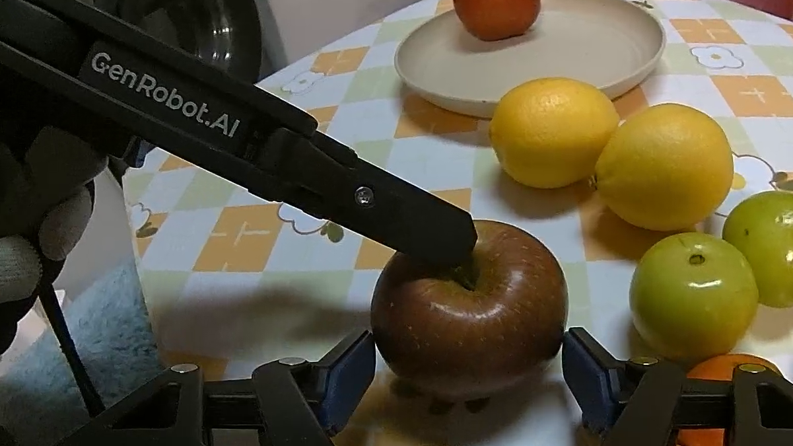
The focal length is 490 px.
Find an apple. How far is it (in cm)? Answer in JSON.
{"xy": [471, 331], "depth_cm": 12.3}
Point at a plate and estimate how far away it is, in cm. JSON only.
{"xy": [599, 39], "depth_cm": 35.5}
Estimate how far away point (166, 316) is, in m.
0.237
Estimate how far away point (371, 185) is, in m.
0.123
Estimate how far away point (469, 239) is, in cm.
13.1
